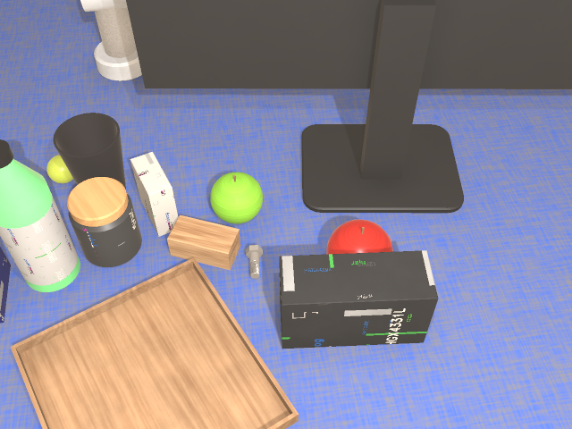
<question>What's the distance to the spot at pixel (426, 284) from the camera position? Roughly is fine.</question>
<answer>0.67 m</answer>
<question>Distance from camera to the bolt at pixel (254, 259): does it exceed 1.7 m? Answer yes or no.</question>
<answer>No</answer>
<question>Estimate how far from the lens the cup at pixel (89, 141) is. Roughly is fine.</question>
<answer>0.85 m</answer>
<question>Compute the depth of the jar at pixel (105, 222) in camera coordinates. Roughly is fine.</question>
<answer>0.73 m</answer>
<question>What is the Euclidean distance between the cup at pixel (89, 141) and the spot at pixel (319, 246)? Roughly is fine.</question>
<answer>0.34 m</answer>
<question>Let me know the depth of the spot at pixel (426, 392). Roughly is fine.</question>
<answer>0.69 m</answer>
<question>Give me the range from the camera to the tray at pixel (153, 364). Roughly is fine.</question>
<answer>0.71 m</answer>
